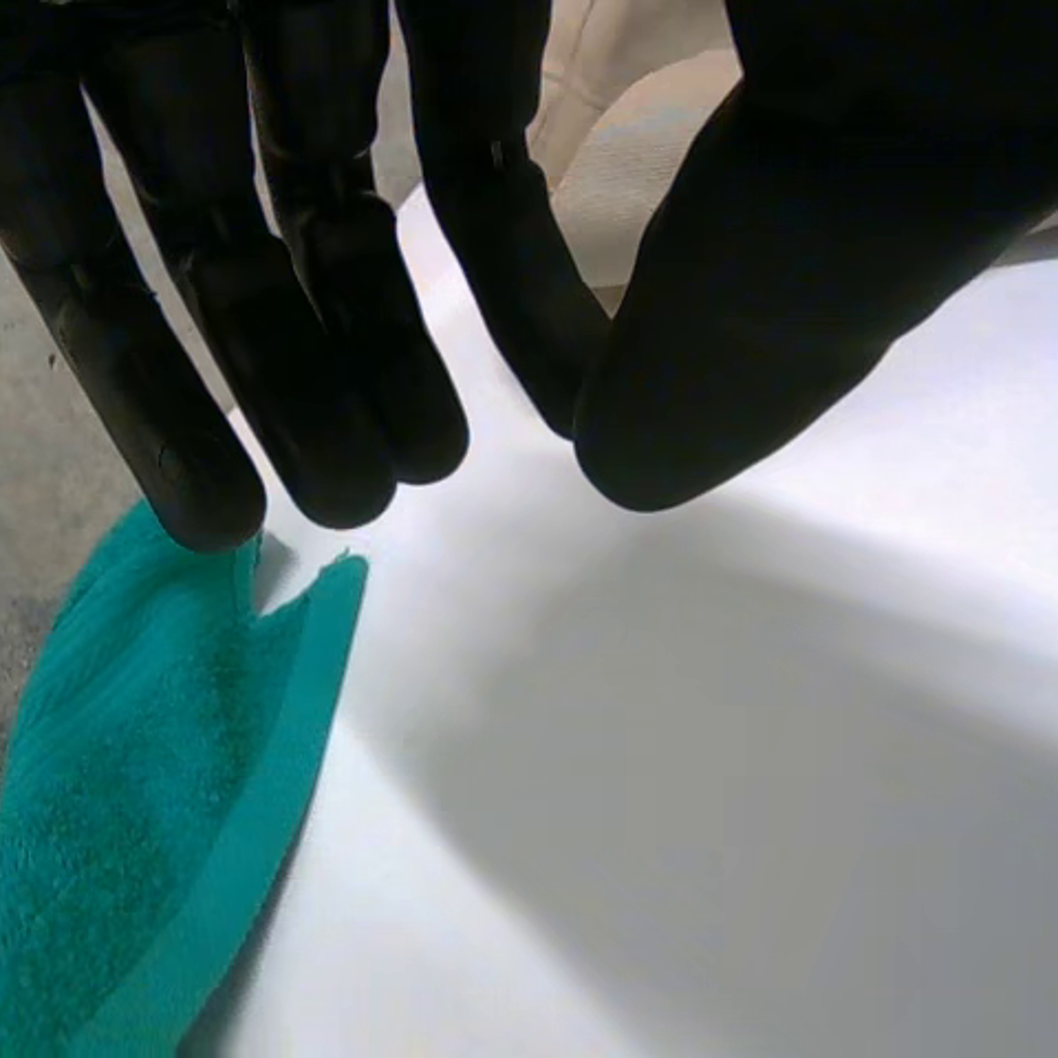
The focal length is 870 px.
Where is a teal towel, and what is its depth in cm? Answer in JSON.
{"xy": [173, 721], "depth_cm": 23.1}
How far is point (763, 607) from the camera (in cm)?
16.1
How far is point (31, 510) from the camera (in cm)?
52.0
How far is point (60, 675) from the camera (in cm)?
23.2
